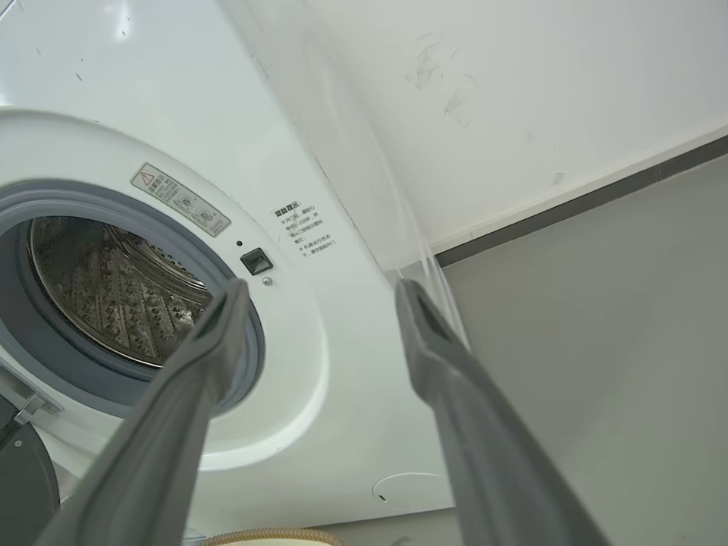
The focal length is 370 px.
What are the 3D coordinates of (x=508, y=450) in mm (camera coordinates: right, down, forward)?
(24, 30, 66)

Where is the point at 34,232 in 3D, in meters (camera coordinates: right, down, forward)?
(-0.411, -0.051, 0.412)

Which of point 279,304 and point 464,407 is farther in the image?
point 279,304

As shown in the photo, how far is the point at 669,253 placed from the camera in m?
0.736

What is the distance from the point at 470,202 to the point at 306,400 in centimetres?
66.8

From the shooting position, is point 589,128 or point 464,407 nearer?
point 464,407

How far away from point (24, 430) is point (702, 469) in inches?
33.71

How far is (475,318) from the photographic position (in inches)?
33.31

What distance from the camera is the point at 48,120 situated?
24.9cm

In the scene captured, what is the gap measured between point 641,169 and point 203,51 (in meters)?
0.942

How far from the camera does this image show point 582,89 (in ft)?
2.556

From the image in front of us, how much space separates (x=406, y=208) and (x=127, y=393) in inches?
23.33

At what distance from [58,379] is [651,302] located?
0.920 meters

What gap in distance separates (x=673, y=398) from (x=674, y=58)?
62.7 centimetres

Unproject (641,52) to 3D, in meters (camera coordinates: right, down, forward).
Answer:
(0.519, -0.414, 0.738)

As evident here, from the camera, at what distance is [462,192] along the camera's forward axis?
915 mm

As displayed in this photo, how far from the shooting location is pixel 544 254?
89.0cm

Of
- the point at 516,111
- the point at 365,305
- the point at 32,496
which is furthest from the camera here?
the point at 516,111

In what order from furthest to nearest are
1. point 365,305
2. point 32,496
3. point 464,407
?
point 32,496, point 365,305, point 464,407

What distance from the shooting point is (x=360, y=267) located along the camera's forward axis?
1.016ft

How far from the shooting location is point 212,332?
86 mm

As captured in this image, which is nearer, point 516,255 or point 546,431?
point 546,431

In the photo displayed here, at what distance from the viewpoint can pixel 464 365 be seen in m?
0.082
